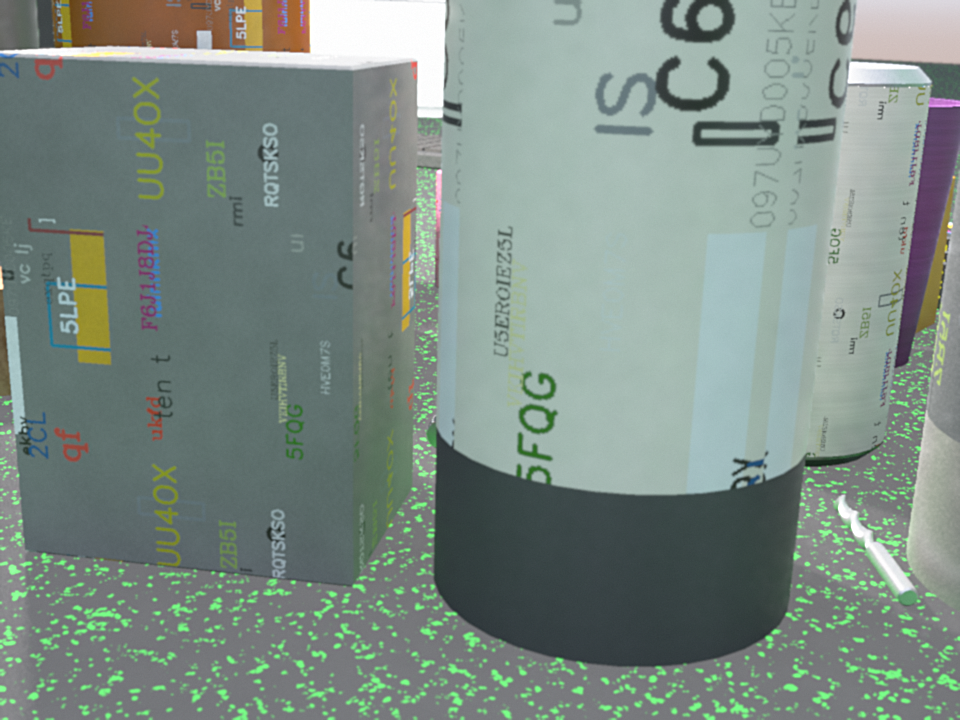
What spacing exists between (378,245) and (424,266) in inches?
14.46

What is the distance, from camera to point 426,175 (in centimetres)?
101.6

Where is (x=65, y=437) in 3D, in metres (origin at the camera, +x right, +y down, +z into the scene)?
(-0.101, 0.019, 0.288)

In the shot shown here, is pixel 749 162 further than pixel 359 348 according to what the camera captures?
No

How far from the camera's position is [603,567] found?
249 millimetres

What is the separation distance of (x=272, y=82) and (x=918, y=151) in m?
0.202

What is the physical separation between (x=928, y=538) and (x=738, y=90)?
0.134 m

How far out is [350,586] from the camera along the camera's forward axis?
0.940ft

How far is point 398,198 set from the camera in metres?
0.301

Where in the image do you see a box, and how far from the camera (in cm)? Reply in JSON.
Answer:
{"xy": [210, 304], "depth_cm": 27.2}

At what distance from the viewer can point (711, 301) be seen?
23.4 centimetres

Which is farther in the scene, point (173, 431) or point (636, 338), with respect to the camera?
point (173, 431)

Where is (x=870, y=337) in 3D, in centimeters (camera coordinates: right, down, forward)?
(11.9, -0.7, 36.1)

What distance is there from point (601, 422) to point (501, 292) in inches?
1.32

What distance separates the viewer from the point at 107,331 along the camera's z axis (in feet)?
0.913

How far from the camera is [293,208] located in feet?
0.861

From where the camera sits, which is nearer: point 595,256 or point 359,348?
point 595,256

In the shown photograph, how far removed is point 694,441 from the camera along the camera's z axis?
0.242 metres
